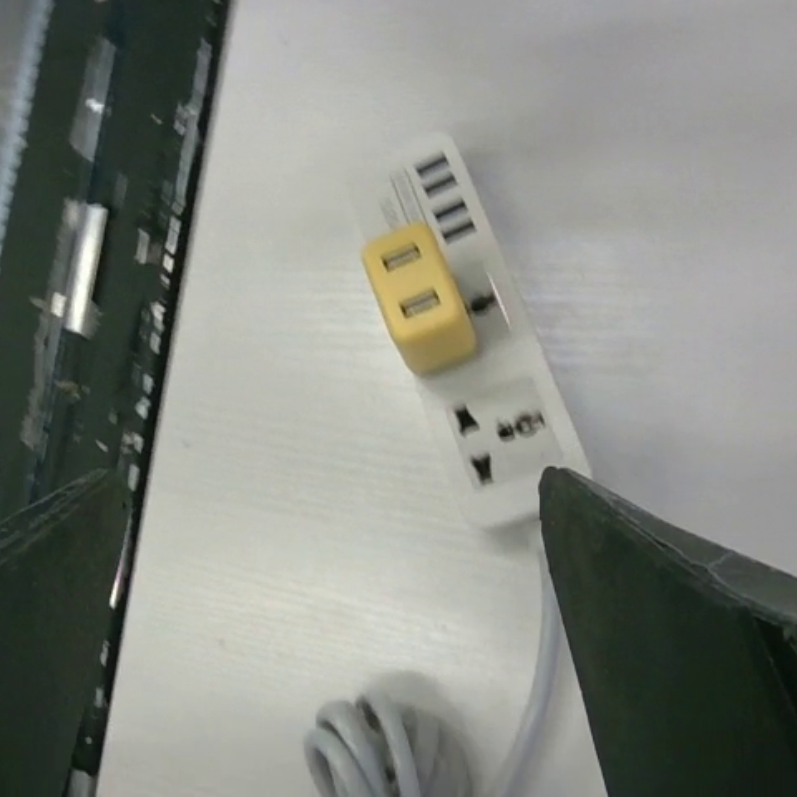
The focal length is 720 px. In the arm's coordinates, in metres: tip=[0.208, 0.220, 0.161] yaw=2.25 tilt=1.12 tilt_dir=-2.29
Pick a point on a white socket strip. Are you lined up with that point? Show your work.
White socket strip: pixel (493, 405)
Spot straight below the gripper: (459, 515)
Error right in the image ≈ 0.019 m
Error up in the image ≈ 0.038 m
Image right, in the arm's axes = (cos(yaw), sin(yaw)) = (cos(2.25), sin(2.25)) = (-0.628, 0.778)
Image up, in the arm's axes = (-sin(yaw), cos(yaw)) = (-0.778, -0.628)
Move = error right · image right + error up · image up = 0.019 · (-0.628, 0.778) + 0.038 · (-0.778, -0.628) = (-0.041, -0.009) m
Goal = tip + move = (0.208, 0.220) + (-0.041, -0.009) = (0.167, 0.211) m
Length of the move = √((-0.041)² + (-0.009)²) = 0.042 m
Lined up (within 0.02 m)? 0.042 ≥ 0.02, so no
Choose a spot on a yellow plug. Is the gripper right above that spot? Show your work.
Yellow plug: pixel (405, 264)
Spot straight below the gripper: (459, 515)
Error right in the image ≈ -0.002 m
Error up in the image ≈ 0.079 m
Image right, in the arm's axes = (cos(yaw), sin(yaw)) = (cos(2.25), sin(2.25)) = (-0.628, 0.778)
Image up, in the arm's axes = (-sin(yaw), cos(yaw)) = (-0.778, -0.628)
Move = error right · image right + error up · image up = -0.002 · (-0.628, 0.778) + 0.079 · (-0.778, -0.628) = (-0.060, -0.051) m
Goal = tip + move = (0.208, 0.220) + (-0.060, -0.051) = (0.148, 0.169) m
Length of the move = √((-0.060)² + (-0.051)²) = 0.079 m
Lined up (within 0.02 m)? 0.079 ≥ 0.02, so no
